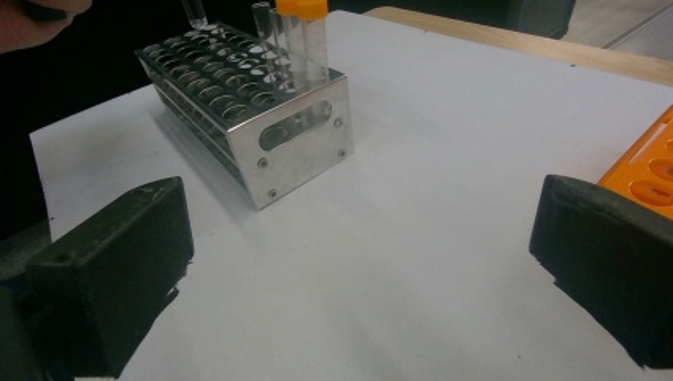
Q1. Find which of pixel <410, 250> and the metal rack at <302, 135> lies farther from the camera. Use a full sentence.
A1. Of the two, pixel <410, 250> and the metal rack at <302, 135>, the farther is the metal rack at <302, 135>.

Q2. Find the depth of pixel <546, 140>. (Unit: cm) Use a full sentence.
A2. Pixel <546, 140> is at a depth of 28.3 centimeters.

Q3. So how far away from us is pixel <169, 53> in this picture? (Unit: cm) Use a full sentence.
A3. Seen from the camera, pixel <169, 53> lies at a depth of 34.9 centimeters.

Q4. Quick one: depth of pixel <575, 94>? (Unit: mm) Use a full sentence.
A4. The depth of pixel <575, 94> is 323 millimeters.

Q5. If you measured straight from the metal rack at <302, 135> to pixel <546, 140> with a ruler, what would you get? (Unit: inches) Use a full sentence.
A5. The distance of the metal rack at <302, 135> from pixel <546, 140> is about 7.9 inches.

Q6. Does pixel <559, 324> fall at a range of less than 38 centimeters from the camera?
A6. Yes.

